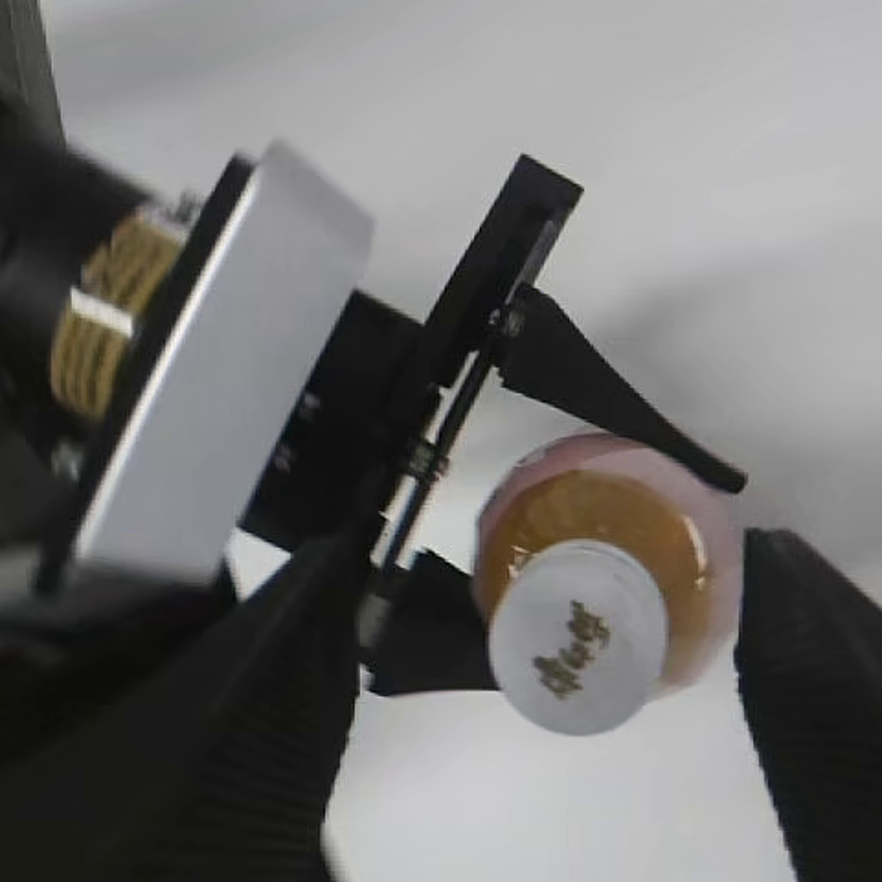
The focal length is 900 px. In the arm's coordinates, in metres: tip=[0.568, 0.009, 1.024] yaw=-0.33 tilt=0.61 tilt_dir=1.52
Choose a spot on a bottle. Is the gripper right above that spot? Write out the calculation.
Bottle: pixel (610, 555)
Going straight down, the gripper lands at: (578, 589)
Gap right in the picture ~ 0.004 m
Gap up in the picture ~ 0.006 m
Picture right, in the arm's axes = (cos(yaw), sin(yaw)) = (cos(-0.33), sin(-0.33)) = (0.946, -0.324)
Picture up, in the arm's axes = (-sin(yaw), cos(yaw)) = (0.324, 0.946)
Move = gap right * picture right + gap up * picture up = 0.004 * (0.946, -0.324) + 0.006 * (0.324, 0.946) = (0.006, 0.004) m
Target = tip + move = (0.568, 0.009) + (0.006, 0.004) = (0.574, 0.013) m
Length of the move = sqrt(0.006**2 + 0.004**2) = 0.007 m
Lined up (within 0.02 m)? 0.007 < 0.02, so yes
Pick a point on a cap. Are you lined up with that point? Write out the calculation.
Cap: pixel (581, 623)
Going straight down, the gripper lands at: (578, 589)
Gap right in the picture ~ 0.001 m
Gap up in the picture ~ -0.005 m
Picture right, in the arm's axes = (cos(yaw), sin(yaw)) = (cos(-0.33), sin(-0.33)) = (0.946, -0.324)
Picture up, in the arm's axes = (-sin(yaw), cos(yaw)) = (0.324, 0.946)
Move = gap right * picture right + gap up * picture up = 0.001 * (0.946, -0.324) + (-0.005) * (0.324, 0.946) = (-0.001, -0.005) m
Target = tip + move = (0.568, 0.009) + (-0.001, -0.005) = (0.567, 0.004) m
Length of the move = sqrt((-0.001)**2 + (-0.005)**2) = 0.005 m
Lined up (within 0.02 m)? 0.005 < 0.02, so yes
